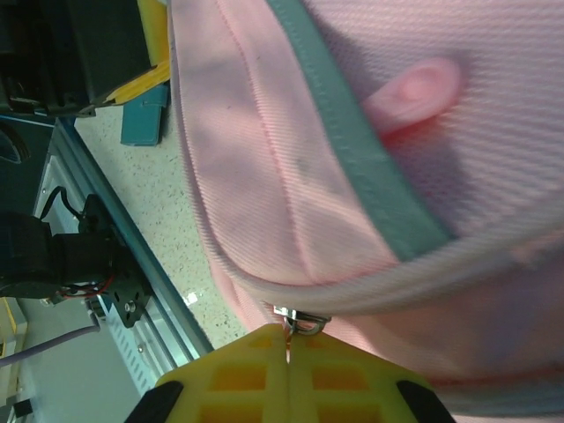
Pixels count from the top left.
| more distant: the point at (51, 214) or the point at (214, 126) | the point at (51, 214) |
| the point at (270, 374) distance from lens | 0.066 m |
| the point at (76, 273) depth (from camera) | 0.392 m |
| the point at (185, 254) depth (from camera) | 0.357 m |
| the point at (336, 302) depth value | 0.072 m |
| estimated depth of the point at (14, 268) | 0.339 m |
| the point at (185, 254) ↔ the point at (14, 268) distance | 0.167 m |
